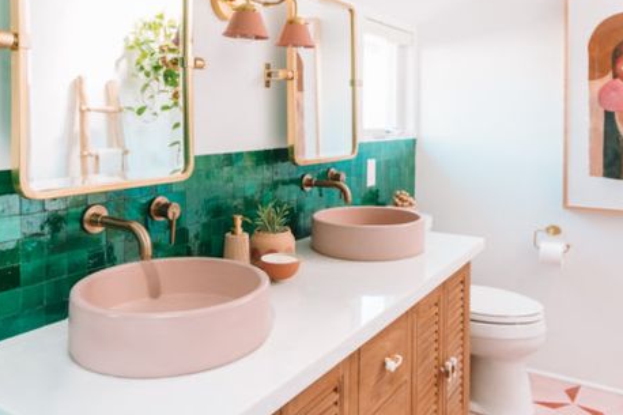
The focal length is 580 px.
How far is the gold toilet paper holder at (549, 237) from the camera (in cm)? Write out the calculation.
Edges: (534, 243), (569, 243)
True size ≈ 17.6 cm
Size in the image = 569 - 534 = 35 px
Distance = focal length * true size / size in the image = 580 * 17.6 / 35 = 291.7 cm
